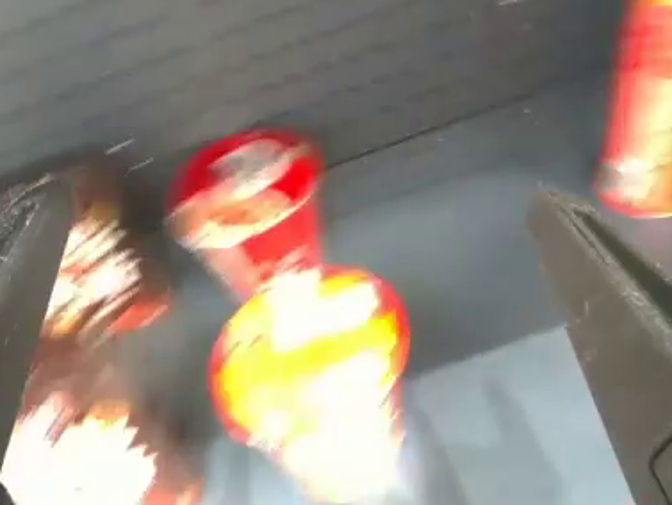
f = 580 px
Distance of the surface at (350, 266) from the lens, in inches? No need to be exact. Approx. 18 inches.
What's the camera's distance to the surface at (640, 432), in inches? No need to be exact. Approx. 4 inches.
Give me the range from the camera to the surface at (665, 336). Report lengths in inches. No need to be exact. Approx. 4 inches.
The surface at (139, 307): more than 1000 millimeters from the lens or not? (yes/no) No.
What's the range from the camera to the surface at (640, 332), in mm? Approx. 96 millimeters.
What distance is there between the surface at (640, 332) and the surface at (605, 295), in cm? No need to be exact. Approx. 1 centimeter.
